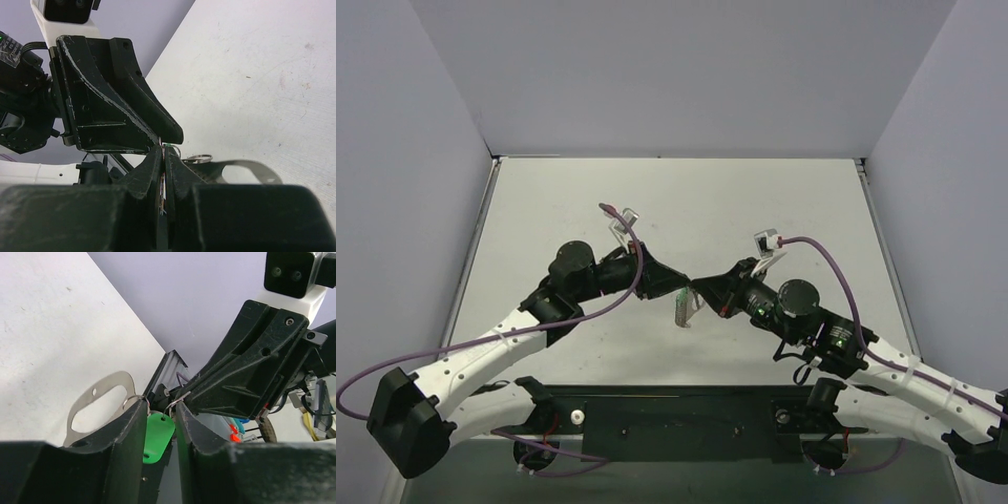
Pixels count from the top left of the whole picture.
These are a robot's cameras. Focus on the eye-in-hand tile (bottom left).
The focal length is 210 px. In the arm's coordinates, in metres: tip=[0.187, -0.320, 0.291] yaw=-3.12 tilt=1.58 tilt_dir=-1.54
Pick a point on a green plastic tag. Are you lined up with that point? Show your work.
Green plastic tag: at (157, 432)
Going straight down, the gripper lands at: (15, 472)
Gap right in the picture ~ 0.028 m
Gap up in the picture ~ -0.004 m
Picture right, in the arm's axes = (cos(yaw), sin(yaw)) = (cos(-3.12), sin(-3.12)) = (-1.000, -0.022)
Picture up, in the arm's axes = (-sin(yaw), cos(yaw)) = (0.022, -1.000)
Move = gap right * picture right + gap up * picture up = 0.028 * (-1.000, -0.022) + (-0.004) * (0.022, -1.000) = (-0.028, 0.003) m
New position = tip + move = (0.187, -0.320) + (-0.028, 0.003) = (0.159, -0.317) m
Length of the move = sqrt((-0.028)**2 + 0.003**2) = 0.028 m
Lined up (within 0.02 m)? 0.028 >= 0.02, so no
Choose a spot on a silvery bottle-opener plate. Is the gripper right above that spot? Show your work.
Silvery bottle-opener plate: at (99, 404)
Going straight down, the gripper lands at: (15, 472)
Gap right in the picture ~ 0.096 m
Gap up in the picture ~ 0.161 m
Picture right, in the arm's axes = (cos(yaw), sin(yaw)) = (cos(-3.12), sin(-3.12)) = (-1.000, -0.022)
Picture up, in the arm's axes = (-sin(yaw), cos(yaw)) = (0.022, -1.000)
Move = gap right * picture right + gap up * picture up = 0.096 * (-1.000, -0.022) + 0.161 * (0.022, -1.000) = (-0.092, -0.163) m
New position = tip + move = (0.187, -0.320) + (-0.092, -0.163) = (0.095, -0.483) m
Length of the move = sqrt((-0.092)**2 + (-0.163)**2) = 0.187 m
Lined up (within 0.02 m)? 0.187 >= 0.02, so no
